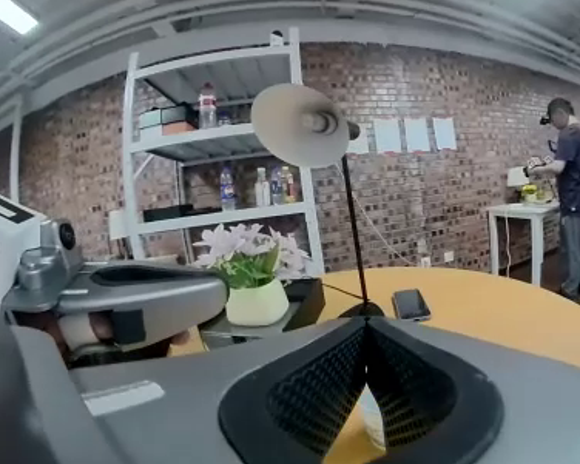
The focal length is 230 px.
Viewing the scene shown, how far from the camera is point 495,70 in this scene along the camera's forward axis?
4.502 ft

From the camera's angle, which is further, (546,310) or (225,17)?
(225,17)

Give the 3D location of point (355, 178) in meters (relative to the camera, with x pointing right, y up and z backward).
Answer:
(0.481, 0.407, -1.667)

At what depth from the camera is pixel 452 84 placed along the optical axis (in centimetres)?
146.5

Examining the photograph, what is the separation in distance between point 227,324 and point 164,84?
4.834 ft

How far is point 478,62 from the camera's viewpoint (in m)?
1.389

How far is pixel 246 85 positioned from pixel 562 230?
2.501m

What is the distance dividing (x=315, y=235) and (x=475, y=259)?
163.8cm

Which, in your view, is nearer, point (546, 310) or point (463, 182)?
point (546, 310)

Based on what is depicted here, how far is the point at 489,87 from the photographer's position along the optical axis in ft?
4.637

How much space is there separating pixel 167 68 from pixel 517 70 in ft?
10.535

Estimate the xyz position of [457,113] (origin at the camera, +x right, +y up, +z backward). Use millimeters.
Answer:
(1413, 1050, -1499)

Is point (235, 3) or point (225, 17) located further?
point (225, 17)

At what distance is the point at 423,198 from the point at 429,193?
7.0 cm

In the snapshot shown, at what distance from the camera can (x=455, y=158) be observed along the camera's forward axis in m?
1.559

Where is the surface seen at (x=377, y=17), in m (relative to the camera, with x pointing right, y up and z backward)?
(0.631, 1.913, -1.458)

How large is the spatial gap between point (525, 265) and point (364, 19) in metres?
2.936

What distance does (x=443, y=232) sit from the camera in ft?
5.433

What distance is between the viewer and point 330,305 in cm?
61.6

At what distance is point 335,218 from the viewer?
5.642 feet

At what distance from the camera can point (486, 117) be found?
146.6 cm
